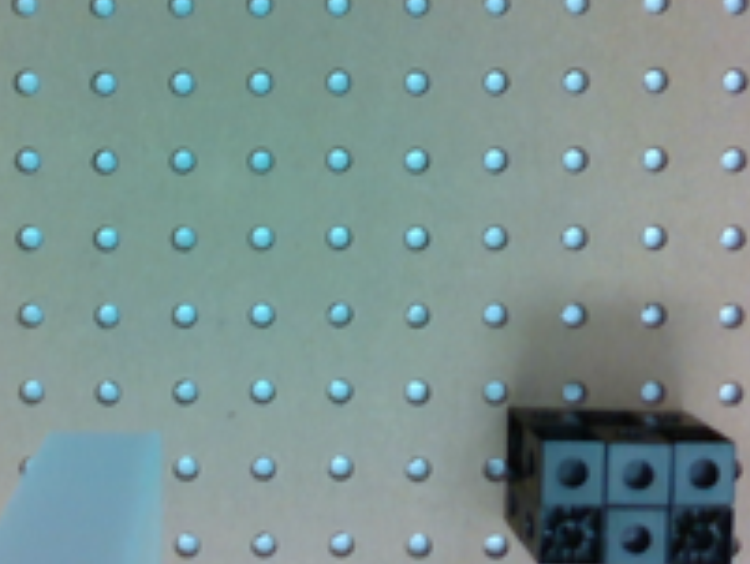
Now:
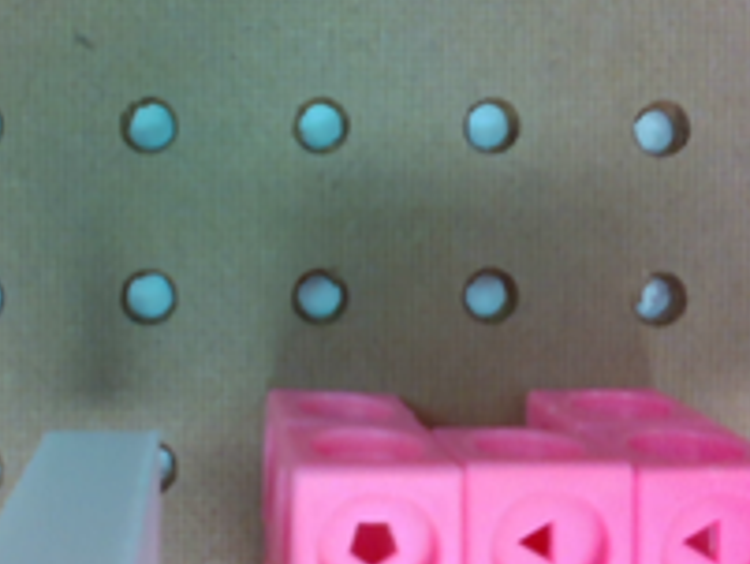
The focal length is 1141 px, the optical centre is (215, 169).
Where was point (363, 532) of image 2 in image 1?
out of view
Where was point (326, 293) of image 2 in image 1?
out of view
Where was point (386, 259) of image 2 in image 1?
out of view
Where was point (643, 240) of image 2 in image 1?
out of view
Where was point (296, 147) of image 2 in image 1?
out of view
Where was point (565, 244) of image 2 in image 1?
out of view
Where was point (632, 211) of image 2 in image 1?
out of view
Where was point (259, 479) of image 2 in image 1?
out of view
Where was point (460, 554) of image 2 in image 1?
out of view
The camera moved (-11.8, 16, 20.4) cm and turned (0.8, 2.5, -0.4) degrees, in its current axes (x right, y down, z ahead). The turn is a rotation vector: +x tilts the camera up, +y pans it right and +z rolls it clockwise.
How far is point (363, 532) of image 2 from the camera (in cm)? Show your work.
Match in image 1: out of view, so can't triangulate
Depth by eye ≈ 13.4 cm
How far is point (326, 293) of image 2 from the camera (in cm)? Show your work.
Match in image 1: out of view, so can't triangulate
Depth by eye ≈ 17.1 cm
